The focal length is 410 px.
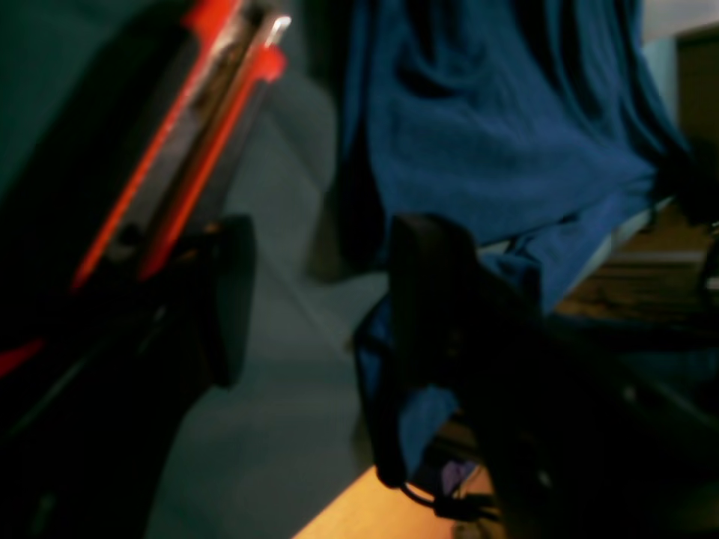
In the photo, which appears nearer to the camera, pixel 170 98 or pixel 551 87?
pixel 170 98

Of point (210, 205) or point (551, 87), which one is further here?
point (551, 87)

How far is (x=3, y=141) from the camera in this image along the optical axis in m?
0.084

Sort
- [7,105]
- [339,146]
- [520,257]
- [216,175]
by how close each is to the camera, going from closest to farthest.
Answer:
[7,105] < [216,175] < [339,146] < [520,257]

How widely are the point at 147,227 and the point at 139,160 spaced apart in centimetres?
1.7

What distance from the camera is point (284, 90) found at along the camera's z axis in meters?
0.146

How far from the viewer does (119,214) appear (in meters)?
0.097

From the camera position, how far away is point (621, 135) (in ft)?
1.635

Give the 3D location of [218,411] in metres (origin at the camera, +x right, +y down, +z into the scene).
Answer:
(-0.047, 0.048, 0.133)

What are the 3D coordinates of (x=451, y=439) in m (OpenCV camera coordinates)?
(0.088, 0.165, 0.399)

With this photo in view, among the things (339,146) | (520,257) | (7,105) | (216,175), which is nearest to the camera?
(7,105)

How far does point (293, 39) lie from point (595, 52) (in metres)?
0.383

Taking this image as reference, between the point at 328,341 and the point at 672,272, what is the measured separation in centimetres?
100.3

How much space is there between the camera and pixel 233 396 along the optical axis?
0.449 feet

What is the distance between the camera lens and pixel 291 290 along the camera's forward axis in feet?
0.506

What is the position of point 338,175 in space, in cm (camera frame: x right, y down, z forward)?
(-0.9, -3.9, 16.9)

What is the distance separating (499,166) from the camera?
0.278 meters

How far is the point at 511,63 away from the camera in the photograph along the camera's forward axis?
290mm

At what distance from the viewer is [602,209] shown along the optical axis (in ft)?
1.481

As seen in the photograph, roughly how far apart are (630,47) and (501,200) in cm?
39.5

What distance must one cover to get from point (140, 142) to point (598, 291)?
1.109 m

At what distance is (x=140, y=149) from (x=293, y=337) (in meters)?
0.085
